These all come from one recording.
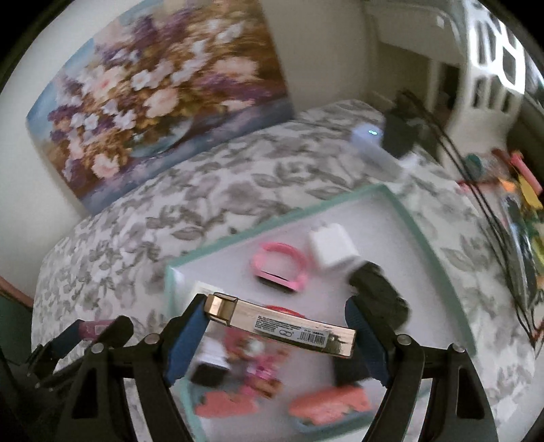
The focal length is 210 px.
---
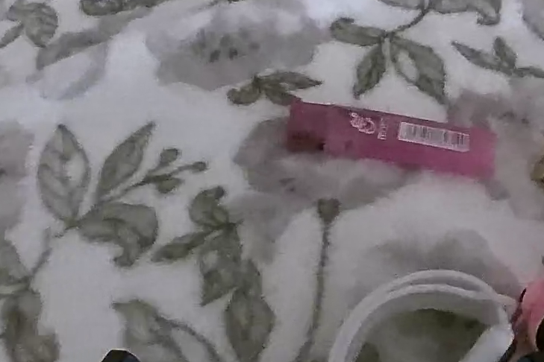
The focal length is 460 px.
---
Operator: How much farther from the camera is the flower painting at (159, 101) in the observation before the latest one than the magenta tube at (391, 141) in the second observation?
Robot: 0.131 m.
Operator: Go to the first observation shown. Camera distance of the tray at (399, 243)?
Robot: 0.216 m.
